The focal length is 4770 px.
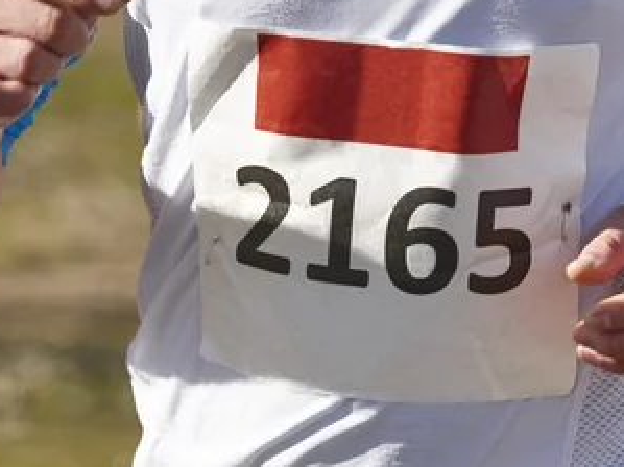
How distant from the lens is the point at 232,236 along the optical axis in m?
4.33

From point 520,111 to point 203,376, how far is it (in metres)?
0.47

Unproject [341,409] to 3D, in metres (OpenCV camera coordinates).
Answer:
(0.03, 0.16, 4.33)

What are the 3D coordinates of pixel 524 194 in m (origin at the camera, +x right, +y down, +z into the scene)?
(0.19, -0.03, 4.22)

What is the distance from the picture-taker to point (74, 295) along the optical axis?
48.3ft

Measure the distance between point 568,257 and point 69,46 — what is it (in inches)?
27.5

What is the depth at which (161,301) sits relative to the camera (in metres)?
4.54

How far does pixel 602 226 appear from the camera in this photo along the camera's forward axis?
168 inches

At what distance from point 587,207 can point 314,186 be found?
264 mm

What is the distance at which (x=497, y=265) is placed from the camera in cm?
425

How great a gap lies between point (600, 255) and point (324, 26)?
1.08 ft

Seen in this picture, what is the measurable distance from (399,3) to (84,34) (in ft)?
1.59

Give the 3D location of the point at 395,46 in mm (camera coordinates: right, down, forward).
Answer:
(73, -163, 4165)

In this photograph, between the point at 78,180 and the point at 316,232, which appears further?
the point at 78,180

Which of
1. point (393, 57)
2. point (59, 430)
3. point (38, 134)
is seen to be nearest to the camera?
point (393, 57)

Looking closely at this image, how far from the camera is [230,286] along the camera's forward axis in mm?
4366

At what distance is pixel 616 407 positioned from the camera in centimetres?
443

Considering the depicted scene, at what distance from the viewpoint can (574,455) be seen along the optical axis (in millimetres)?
4401

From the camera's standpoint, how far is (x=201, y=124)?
14.2 ft

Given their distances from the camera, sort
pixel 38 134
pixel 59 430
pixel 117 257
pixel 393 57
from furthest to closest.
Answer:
pixel 38 134, pixel 117 257, pixel 59 430, pixel 393 57

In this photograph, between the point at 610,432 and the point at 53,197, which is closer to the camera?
the point at 610,432

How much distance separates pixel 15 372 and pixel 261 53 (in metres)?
8.89
